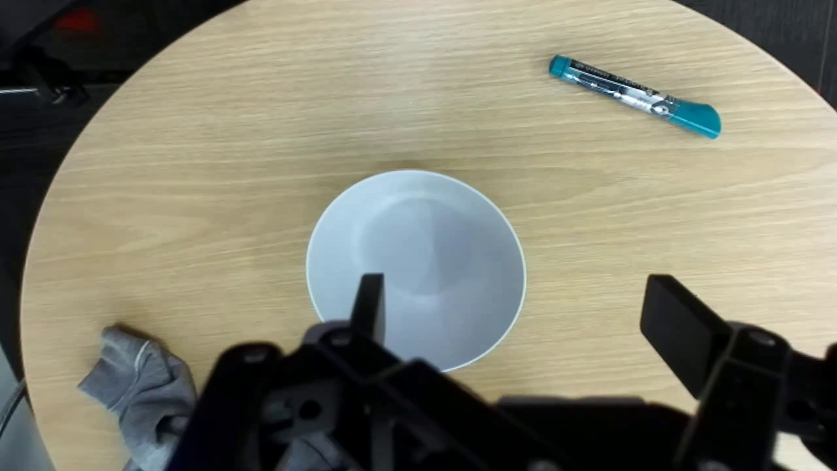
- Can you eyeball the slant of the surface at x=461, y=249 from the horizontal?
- around 14°
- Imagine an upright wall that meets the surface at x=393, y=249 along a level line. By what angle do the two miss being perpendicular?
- around 8°
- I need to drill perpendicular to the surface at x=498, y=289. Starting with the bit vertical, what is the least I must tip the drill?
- around 68°
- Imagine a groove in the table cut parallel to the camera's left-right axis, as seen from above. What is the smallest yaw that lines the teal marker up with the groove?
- around 19°
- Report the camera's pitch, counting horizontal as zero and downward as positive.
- around 70°
